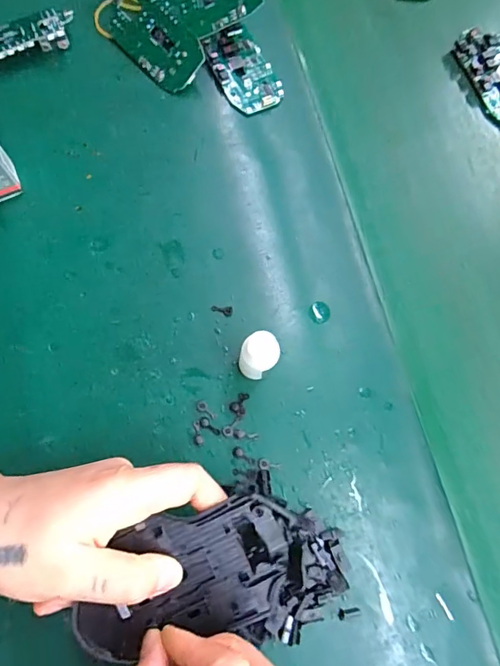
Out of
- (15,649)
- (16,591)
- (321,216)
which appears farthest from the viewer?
(321,216)

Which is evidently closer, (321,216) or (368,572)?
(368,572)

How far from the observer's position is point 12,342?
297 mm

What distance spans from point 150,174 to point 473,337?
261 millimetres

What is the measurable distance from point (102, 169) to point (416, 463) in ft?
0.99

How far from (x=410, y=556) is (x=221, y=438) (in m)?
0.13

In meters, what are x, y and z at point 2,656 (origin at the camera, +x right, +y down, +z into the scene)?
(-0.138, 0.179, 0.259)

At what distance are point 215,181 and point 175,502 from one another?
224mm

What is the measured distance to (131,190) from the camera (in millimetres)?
340

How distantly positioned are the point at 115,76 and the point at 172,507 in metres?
0.33

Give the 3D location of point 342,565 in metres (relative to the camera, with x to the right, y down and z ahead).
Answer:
(0.052, 0.132, 0.278)

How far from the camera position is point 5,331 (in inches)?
11.71

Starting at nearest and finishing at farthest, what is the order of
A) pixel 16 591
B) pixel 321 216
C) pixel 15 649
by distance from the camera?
1. pixel 16 591
2. pixel 15 649
3. pixel 321 216

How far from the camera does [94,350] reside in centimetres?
30.6

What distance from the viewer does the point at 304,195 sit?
347 millimetres

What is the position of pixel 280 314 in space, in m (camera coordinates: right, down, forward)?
(0.020, -0.013, 0.320)

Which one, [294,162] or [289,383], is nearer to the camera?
[289,383]

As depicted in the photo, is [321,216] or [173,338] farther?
[321,216]

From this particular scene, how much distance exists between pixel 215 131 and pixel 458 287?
215 millimetres

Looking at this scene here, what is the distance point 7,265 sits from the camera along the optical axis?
31.0 cm

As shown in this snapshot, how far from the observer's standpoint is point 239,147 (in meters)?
0.35

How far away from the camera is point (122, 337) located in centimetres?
31.0

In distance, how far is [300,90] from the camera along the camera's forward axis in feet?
1.22
